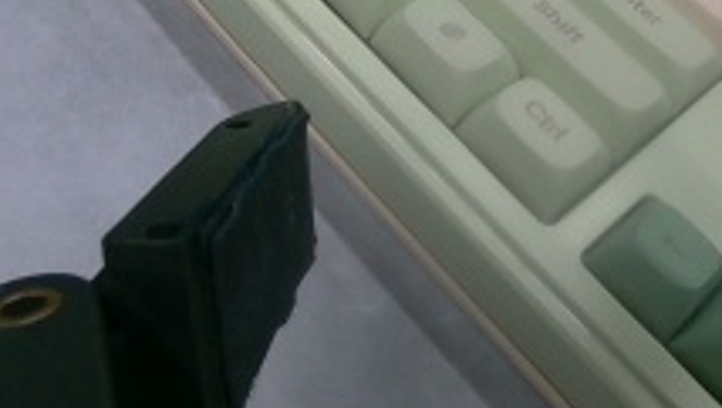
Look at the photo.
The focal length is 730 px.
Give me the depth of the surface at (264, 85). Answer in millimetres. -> 148 millimetres
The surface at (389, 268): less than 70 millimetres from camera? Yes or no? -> no
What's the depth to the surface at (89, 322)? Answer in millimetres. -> 70 millimetres
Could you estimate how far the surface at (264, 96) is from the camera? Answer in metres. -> 0.150 metres
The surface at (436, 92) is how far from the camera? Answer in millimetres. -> 126 millimetres
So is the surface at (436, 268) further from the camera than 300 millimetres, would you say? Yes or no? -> no
